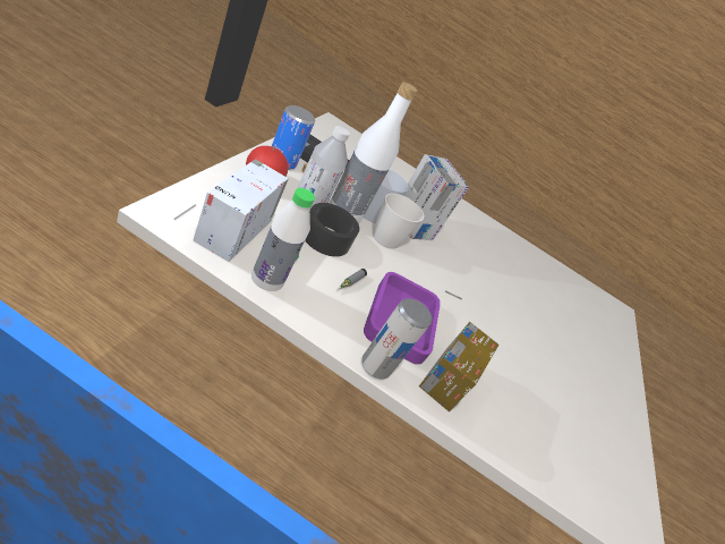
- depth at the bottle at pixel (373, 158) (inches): 36.0
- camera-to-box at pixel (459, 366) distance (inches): 29.2
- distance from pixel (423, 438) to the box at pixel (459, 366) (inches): 49.3
